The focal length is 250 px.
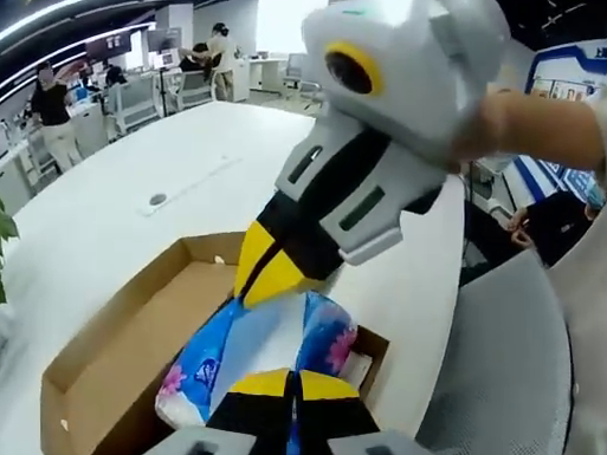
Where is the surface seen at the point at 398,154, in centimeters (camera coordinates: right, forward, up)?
(4.5, 11.1, 3.6)

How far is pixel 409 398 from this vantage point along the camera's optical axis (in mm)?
232

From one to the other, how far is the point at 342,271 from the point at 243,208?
22.3 cm

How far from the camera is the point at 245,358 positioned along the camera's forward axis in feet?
0.408

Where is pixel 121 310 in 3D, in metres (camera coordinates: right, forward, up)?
(-0.243, 0.253, -0.103)

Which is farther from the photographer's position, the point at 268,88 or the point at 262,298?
the point at 268,88

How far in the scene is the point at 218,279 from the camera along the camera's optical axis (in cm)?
26.3

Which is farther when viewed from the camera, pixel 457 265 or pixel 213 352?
pixel 457 265

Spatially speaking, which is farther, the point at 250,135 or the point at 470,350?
the point at 250,135

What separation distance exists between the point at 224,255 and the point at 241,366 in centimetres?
18.7

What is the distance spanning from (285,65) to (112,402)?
189.82 inches

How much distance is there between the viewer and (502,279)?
29.3 cm

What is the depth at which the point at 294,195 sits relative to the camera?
0.135 meters

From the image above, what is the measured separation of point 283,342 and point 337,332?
34 millimetres

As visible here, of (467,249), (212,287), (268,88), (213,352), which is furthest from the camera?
(268,88)

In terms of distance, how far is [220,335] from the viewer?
0.130m

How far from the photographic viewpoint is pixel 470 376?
23.4cm

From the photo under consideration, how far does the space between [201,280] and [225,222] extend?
0.559 feet

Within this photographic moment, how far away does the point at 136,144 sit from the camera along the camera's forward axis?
27.59 inches

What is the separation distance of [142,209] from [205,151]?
272 millimetres

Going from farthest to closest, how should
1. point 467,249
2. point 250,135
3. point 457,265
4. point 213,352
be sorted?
point 467,249 > point 250,135 > point 457,265 > point 213,352

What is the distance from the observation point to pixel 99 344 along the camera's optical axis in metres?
0.217

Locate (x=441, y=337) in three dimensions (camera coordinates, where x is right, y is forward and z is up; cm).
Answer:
(20.4, 29.7, -15.4)
